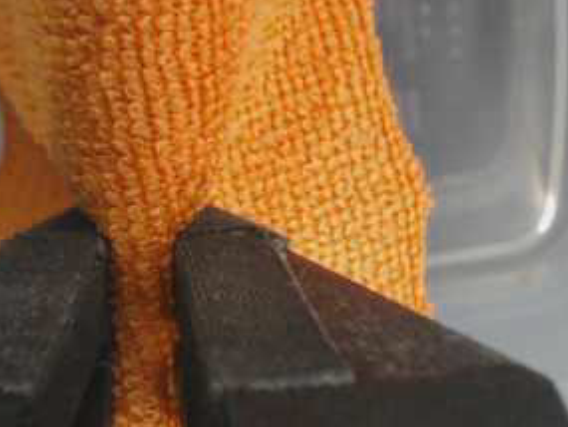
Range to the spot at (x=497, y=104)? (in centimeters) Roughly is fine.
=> 29 cm
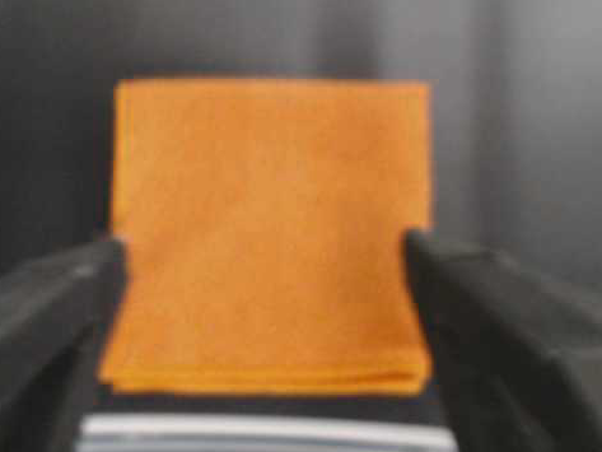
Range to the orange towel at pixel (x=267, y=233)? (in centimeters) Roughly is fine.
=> 38 cm
